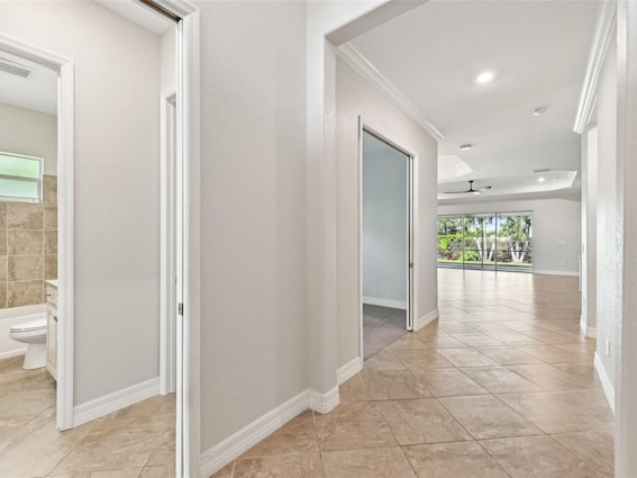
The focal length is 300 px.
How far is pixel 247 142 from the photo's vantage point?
1.70 meters

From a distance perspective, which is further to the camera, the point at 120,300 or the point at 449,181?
the point at 449,181

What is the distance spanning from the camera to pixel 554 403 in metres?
2.19

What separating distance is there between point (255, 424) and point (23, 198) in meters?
3.62

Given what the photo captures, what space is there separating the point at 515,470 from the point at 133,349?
7.95 feet

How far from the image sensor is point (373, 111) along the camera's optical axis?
3.08 m

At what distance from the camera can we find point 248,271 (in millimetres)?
1699

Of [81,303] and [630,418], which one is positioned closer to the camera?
[630,418]

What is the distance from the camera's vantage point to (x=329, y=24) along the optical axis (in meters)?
2.03

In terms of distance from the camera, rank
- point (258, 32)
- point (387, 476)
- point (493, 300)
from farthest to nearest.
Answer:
point (493, 300) > point (258, 32) > point (387, 476)

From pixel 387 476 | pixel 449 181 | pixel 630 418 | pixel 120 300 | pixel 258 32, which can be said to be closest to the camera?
pixel 630 418

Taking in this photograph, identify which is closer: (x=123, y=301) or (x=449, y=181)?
(x=123, y=301)

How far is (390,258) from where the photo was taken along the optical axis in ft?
17.7

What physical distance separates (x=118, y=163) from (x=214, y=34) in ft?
3.73

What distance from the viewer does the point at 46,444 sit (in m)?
1.68

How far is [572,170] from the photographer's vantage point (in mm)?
7077

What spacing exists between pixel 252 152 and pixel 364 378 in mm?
2035

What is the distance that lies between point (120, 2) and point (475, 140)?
486cm

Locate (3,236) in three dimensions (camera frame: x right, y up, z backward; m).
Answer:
(-3.26, 0.02, -3.10)

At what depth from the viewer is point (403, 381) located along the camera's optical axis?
253cm

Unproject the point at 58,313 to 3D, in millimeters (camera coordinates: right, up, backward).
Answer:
(-1573, -449, -1818)

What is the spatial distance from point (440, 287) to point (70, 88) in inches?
302

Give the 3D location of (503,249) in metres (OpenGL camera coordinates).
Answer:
(6.76, -0.37, -11.24)
